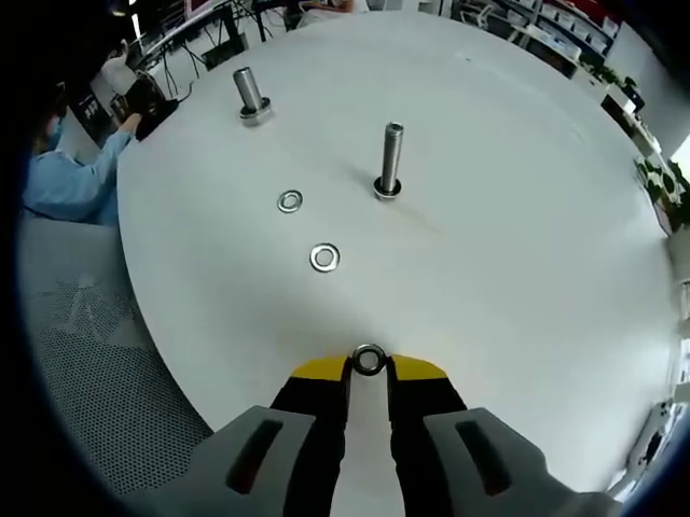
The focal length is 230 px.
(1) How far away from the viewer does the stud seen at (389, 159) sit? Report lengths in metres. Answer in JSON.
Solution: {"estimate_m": 0.125}
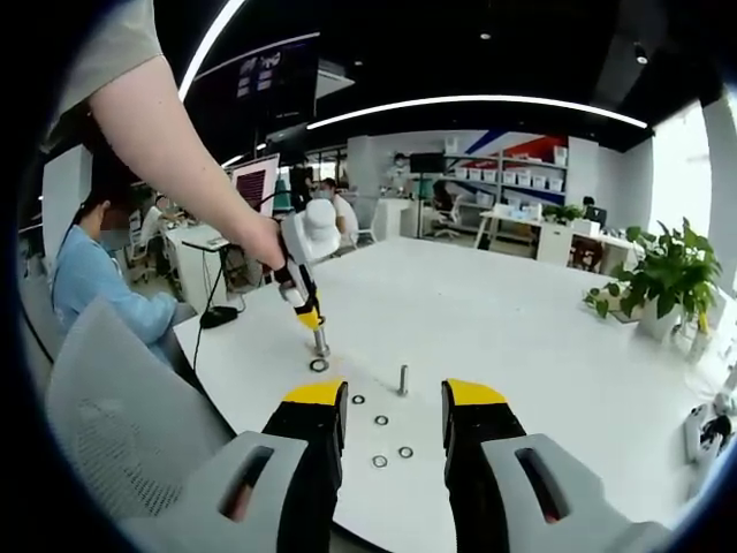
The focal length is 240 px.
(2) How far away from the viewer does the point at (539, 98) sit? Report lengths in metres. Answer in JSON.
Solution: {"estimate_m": 2.697}
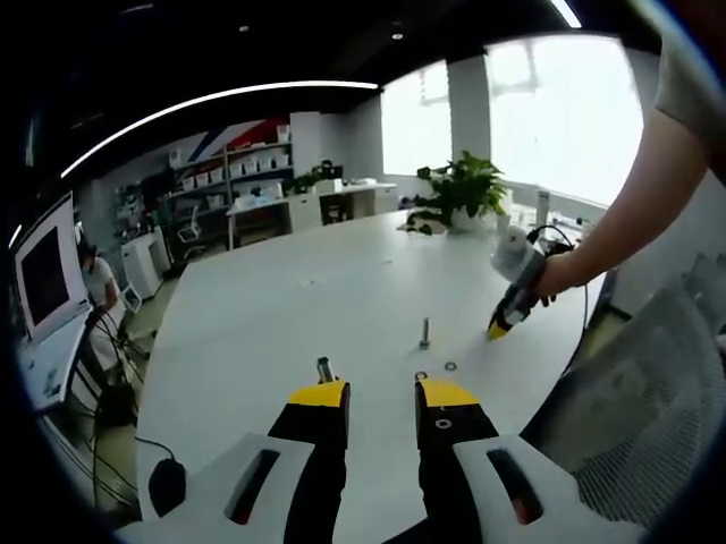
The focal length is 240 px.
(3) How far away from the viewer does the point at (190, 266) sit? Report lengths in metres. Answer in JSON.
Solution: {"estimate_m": 0.865}
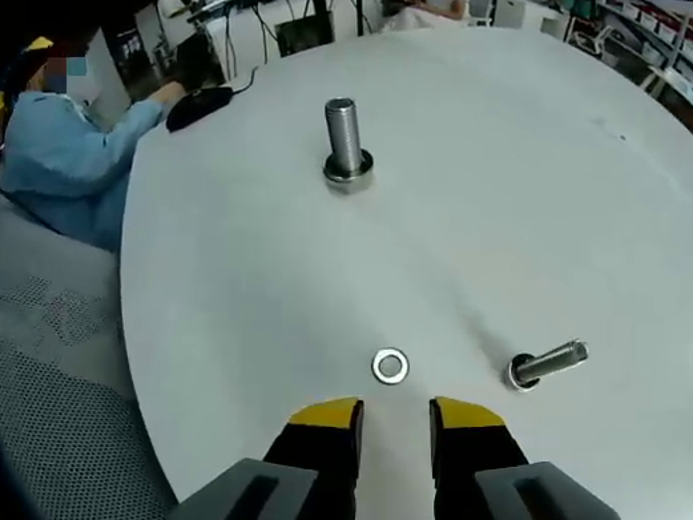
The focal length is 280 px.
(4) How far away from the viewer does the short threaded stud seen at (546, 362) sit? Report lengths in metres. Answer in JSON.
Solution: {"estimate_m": 0.087}
